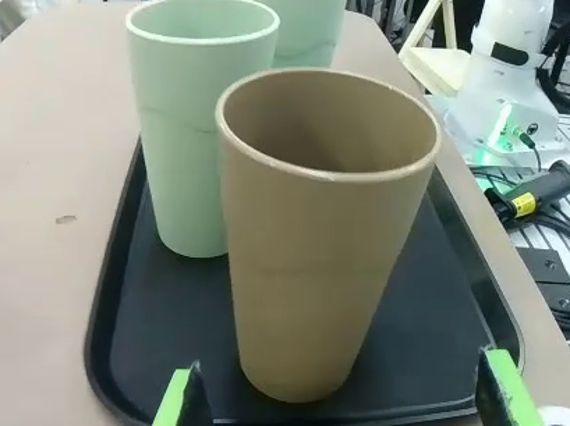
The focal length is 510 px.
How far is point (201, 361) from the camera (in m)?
0.27
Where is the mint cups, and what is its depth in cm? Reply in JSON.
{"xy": [198, 121], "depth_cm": 25.8}
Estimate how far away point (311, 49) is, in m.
0.37
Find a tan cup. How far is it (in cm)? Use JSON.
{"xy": [319, 240], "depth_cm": 17.4}
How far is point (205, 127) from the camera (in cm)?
26.2
